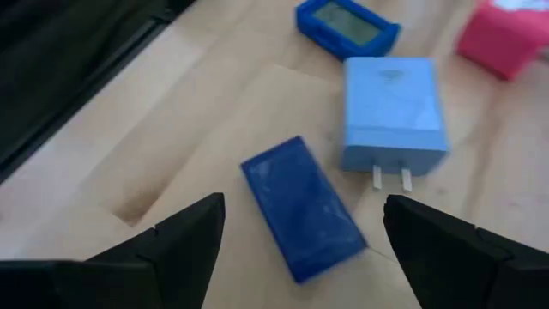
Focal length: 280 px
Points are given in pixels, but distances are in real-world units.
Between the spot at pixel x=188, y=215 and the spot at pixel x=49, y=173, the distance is 13.8 cm.
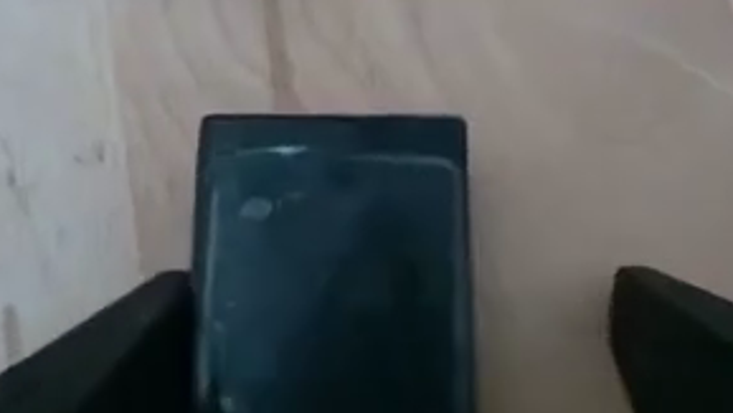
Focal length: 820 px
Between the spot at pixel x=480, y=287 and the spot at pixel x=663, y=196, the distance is 2.8 cm.
